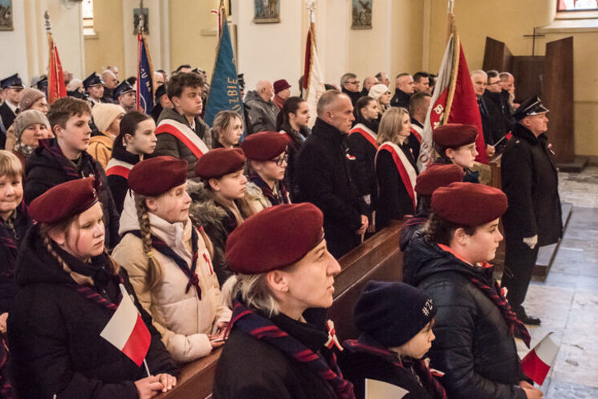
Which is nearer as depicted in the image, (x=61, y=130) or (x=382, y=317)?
(x=382, y=317)

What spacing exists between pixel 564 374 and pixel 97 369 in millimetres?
3637

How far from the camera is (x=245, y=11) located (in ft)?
39.7

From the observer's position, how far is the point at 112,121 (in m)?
5.66

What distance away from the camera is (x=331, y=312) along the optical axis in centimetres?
308

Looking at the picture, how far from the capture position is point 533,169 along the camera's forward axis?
5364 millimetres

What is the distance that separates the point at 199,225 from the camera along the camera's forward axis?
10.6 feet

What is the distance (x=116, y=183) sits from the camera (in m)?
4.56

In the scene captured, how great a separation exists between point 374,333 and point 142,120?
290 centimetres

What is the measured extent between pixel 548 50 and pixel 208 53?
7994 millimetres

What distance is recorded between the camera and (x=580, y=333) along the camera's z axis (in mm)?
5497

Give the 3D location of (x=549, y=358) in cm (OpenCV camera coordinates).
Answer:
(100, 63, 274)

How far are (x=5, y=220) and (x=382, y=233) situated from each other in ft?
7.50

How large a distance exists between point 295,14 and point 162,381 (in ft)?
34.1

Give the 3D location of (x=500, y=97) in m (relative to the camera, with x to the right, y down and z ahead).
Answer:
(3.21, -1.62, 10.86)

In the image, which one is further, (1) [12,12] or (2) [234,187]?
(1) [12,12]

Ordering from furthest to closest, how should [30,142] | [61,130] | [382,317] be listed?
1. [30,142]
2. [61,130]
3. [382,317]

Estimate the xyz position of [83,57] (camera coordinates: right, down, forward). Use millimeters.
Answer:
(-4028, -2664, 12323)

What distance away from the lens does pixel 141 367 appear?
2.37 meters

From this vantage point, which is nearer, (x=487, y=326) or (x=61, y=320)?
(x=61, y=320)

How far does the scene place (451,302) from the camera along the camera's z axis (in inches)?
97.8

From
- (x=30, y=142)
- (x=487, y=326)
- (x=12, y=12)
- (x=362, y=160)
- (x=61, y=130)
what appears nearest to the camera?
(x=487, y=326)

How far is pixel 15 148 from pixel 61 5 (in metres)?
7.92
